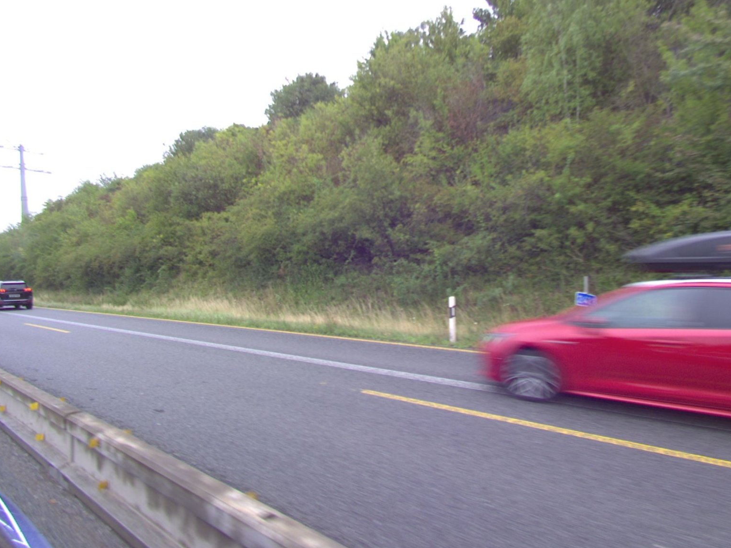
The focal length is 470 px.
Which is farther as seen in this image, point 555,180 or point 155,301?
point 155,301

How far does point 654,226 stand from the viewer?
1070cm

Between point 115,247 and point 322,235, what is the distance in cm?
1831

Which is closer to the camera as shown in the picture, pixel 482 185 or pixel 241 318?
pixel 482 185

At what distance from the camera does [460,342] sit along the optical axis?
1065cm

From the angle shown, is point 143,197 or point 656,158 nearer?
point 656,158

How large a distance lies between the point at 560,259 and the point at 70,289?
128ft

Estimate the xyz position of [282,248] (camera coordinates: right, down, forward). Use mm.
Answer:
(-3463, -1031, 20151)

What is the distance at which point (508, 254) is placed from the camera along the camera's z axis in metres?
13.2

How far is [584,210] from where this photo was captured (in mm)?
11404

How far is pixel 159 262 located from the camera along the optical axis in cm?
2877

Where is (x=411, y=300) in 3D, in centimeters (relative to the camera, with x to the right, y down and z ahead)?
(144, 80, 1462)

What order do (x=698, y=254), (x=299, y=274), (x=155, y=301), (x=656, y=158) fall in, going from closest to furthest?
(x=698, y=254)
(x=656, y=158)
(x=299, y=274)
(x=155, y=301)

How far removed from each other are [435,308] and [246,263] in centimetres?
1092

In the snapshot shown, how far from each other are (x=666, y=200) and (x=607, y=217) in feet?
4.48

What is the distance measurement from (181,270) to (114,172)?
6650cm

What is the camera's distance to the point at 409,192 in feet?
53.0

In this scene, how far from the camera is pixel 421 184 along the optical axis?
16.6 m

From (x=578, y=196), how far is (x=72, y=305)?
29716 millimetres

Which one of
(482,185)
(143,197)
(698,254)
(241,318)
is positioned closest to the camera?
(698,254)

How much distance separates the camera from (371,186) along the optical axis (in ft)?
52.1

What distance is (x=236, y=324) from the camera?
638 inches

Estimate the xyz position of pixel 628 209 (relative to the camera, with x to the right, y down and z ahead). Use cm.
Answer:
(716, -171, 1268)
